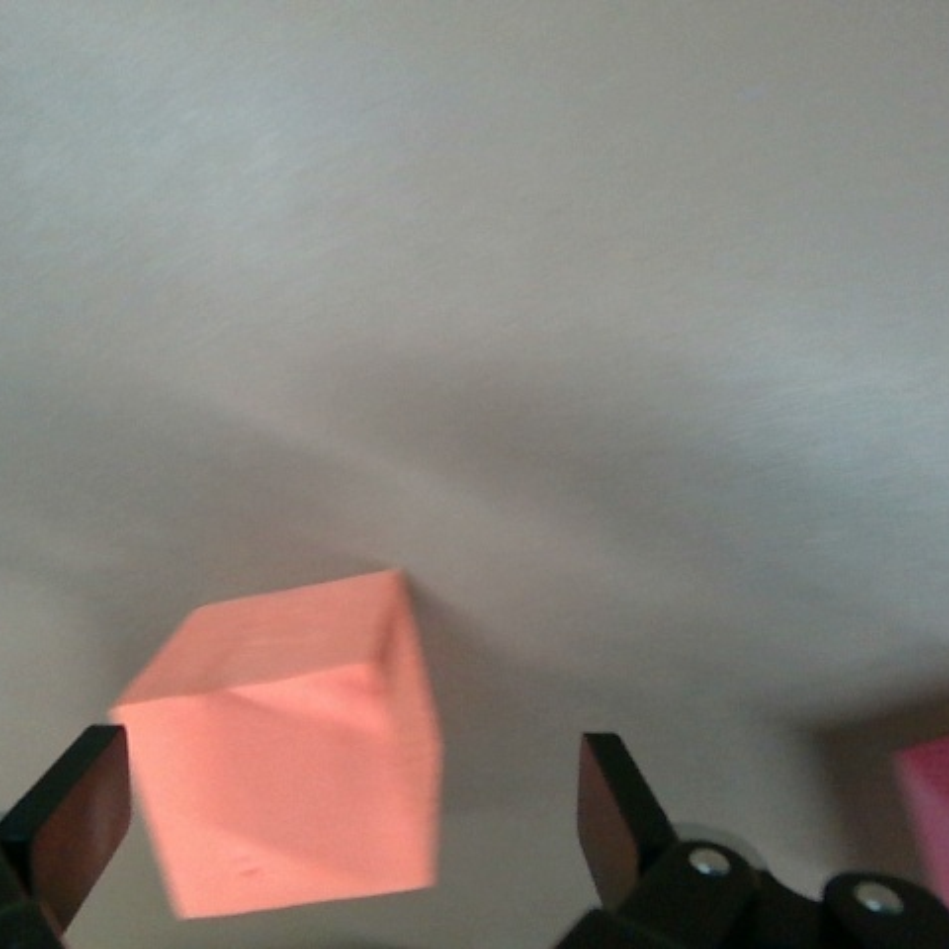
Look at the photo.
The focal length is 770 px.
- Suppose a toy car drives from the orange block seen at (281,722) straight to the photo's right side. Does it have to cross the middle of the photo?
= yes
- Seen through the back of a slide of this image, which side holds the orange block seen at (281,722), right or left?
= right
